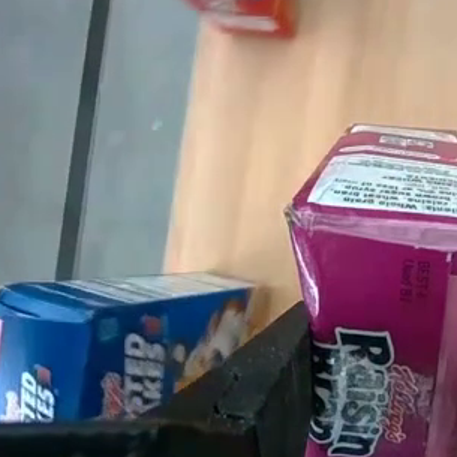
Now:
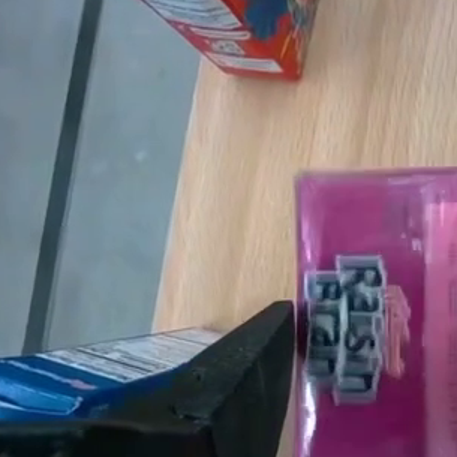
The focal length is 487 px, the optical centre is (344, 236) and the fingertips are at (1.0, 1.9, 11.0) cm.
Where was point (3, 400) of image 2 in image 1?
[27, 314]
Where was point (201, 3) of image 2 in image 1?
out of view
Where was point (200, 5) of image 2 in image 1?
out of view
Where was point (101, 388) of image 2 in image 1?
[110, 306]
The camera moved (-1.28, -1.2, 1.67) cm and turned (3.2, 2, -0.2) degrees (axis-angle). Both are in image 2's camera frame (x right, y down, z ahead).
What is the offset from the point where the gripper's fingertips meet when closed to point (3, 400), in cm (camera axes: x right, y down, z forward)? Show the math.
Match in image 1: (27, 314)
Lens distortion: small
Without the rotation = (27, 314) rotated by (-3.2, -2, 0.2) degrees = (-2, 343)
Parallax in y = 343 - 400 = -57 px
Pixels from centre = 343 - 236 = 107 px
Depth = (focal length · move down - pixels from centre · move ahead) / parallax = (487 · (-1.2) - 107 · 1.67) / (-57) = (-584.4 - 178.69) / (-57) = -763.09 / (-57) = 13.4 cm
Right of the camera = (x - centre x) · depth / focal length = (3 - 344) · 13.4 / 487 = -9.4 cm
Down from the camera = (y - centre y) · depth / focal length = (400 - 236) · 13.4 / 487 = 4.5 cm
From the fingertips = (right, down, depth) - fingertips = (-9.4, 4.5, 13.4) - (1.0, 1.9, 11.0) = (-10.4, 2.6, 2.4) cm
Between the fingers? no
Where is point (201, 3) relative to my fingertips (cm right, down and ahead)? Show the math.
Match in image 1: out of view, so can't triangulate
Depth ≈ 17.5 cm
Right of the camera = (x - centre x) · depth / focal length = (201 - 344) · 17.5 / 487 = -5.1 cm
Down from the camera = (y - centre y) · depth / focal length = (3 - 236) · 17.5 / 487 = -8.4 cm
From the fingertips = (right, down, depth) - fingertips = (-5.1, -8.4, 17.5) - (1.0, 1.9, 11.0) = (-6.1, -10.3, 6.5) cm
Between the fingers? no
